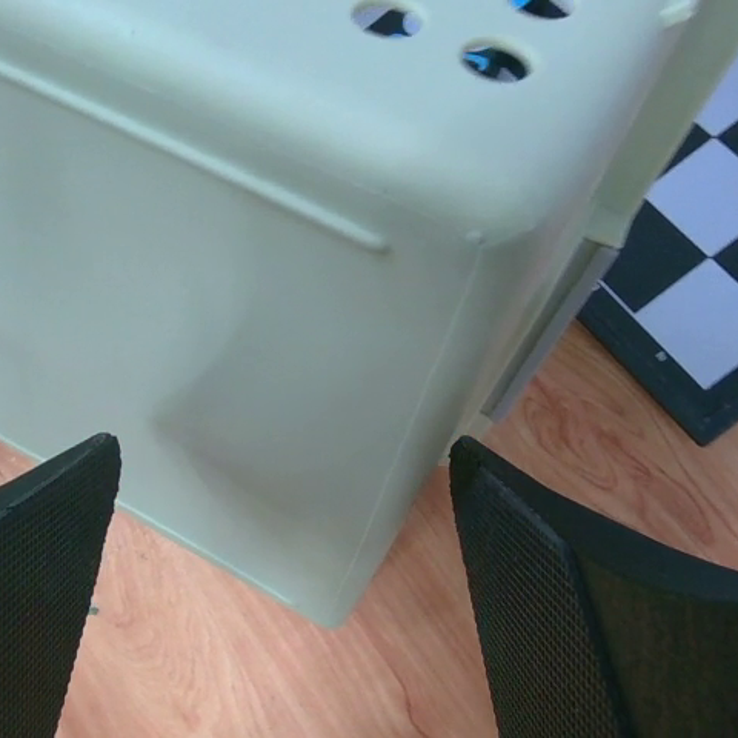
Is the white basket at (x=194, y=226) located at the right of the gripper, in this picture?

nope

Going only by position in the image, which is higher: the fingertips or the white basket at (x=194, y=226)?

the white basket at (x=194, y=226)

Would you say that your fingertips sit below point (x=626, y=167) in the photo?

yep

